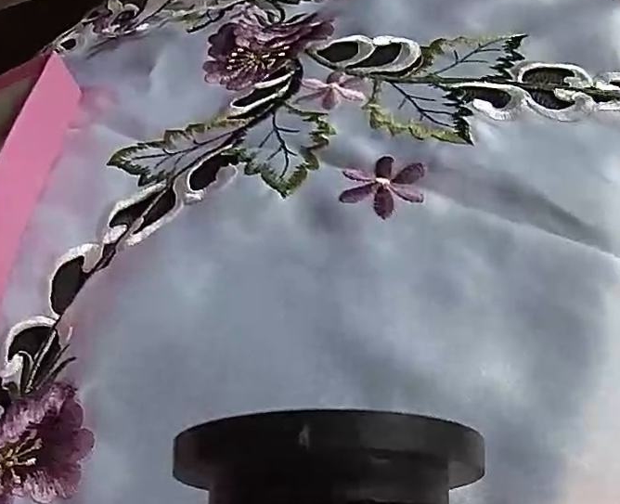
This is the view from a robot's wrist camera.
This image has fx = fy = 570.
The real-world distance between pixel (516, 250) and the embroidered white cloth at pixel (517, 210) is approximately 16 mm.
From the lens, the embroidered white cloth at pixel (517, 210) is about 170 mm away.
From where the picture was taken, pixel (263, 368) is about 148 mm away.
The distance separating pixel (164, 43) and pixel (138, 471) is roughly 229 mm.
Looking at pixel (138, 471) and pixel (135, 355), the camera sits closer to pixel (138, 471).
